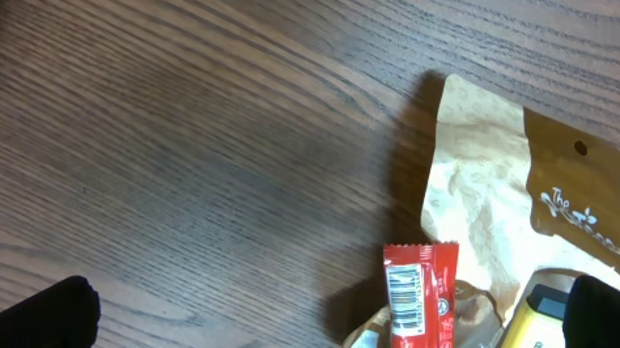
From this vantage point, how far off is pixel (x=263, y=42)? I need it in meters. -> Estimated at 0.206 meters.
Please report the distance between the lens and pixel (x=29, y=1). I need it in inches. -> 7.9 inches.
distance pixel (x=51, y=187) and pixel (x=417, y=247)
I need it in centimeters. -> Roughly 18.9 centimeters.
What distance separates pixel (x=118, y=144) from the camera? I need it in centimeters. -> Pixel (x=118, y=144) sits about 22.0 centimeters away.
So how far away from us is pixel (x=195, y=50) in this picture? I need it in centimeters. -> Roughly 20.7 centimeters.
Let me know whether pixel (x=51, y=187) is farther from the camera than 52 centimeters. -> No.
